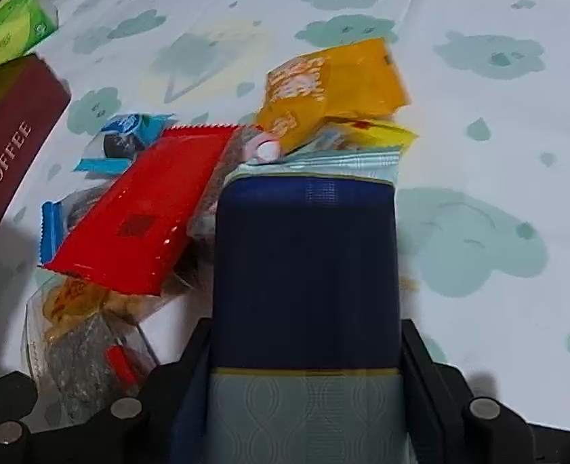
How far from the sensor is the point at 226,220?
0.380 feet

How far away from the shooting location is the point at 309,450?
8.6cm

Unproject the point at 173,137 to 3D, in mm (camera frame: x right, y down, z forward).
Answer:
(-58, -48, 206)

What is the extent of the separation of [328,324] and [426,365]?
0.085 feet

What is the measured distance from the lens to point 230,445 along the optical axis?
88 millimetres

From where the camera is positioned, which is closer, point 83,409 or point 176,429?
point 176,429

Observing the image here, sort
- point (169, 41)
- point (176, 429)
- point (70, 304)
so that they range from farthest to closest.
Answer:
1. point (169, 41)
2. point (70, 304)
3. point (176, 429)

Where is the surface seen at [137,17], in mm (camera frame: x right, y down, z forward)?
(-144, -205, 346)

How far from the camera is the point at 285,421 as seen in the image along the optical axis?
8.9 centimetres

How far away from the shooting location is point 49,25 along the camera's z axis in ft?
1.314

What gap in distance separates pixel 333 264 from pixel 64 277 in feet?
0.449

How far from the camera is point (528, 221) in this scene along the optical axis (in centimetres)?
14.9

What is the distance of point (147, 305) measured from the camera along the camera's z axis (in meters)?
0.170

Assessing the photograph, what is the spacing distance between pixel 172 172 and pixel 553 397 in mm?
177

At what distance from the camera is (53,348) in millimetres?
146

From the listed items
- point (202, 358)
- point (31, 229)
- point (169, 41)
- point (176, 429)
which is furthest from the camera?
point (169, 41)

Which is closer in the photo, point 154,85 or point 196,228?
point 196,228

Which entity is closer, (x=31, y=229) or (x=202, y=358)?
(x=202, y=358)

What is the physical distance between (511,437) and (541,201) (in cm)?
12.2

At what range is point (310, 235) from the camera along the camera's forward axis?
11.0 centimetres

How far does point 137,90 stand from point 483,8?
0.808 feet

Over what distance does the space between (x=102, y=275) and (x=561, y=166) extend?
199mm

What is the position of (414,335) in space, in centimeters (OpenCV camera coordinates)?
(3.3, 2.7, 10.3)
